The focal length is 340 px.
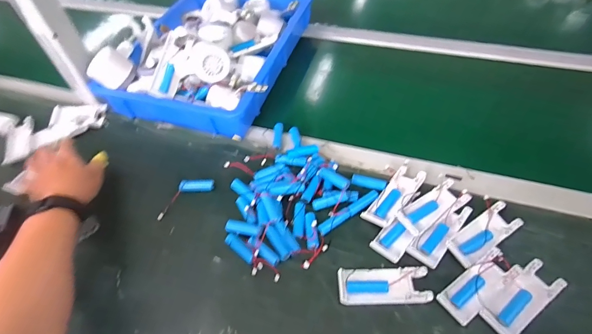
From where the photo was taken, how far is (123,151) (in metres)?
0.59

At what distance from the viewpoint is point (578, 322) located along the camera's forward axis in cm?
37.0

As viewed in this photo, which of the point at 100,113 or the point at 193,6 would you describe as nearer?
the point at 100,113

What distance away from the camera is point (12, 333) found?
28.5cm

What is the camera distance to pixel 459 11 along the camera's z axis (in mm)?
948

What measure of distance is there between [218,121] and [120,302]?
0.944ft

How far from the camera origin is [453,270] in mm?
420

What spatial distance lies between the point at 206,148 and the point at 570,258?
530 millimetres

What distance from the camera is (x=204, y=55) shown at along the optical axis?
1.776 feet

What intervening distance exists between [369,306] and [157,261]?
0.909 ft

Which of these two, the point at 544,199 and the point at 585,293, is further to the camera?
the point at 544,199

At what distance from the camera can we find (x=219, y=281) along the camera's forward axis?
0.43 meters

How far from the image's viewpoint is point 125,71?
57.3cm

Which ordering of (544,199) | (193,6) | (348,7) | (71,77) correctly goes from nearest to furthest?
(544,199) → (71,77) → (193,6) → (348,7)

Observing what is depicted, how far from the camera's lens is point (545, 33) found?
0.94 meters

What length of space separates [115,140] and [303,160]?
338mm

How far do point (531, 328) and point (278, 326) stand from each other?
277 mm

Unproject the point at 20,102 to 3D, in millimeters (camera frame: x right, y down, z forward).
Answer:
(-540, -126, 669)

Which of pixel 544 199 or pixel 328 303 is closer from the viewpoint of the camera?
pixel 328 303

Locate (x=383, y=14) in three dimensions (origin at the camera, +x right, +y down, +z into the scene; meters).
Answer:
(0.264, -0.458, 1.027)

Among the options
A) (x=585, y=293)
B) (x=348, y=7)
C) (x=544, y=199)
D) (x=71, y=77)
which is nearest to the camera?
(x=585, y=293)

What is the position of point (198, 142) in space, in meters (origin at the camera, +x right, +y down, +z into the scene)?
(-0.163, -0.040, 0.574)

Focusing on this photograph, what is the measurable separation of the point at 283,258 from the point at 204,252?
10.7 centimetres
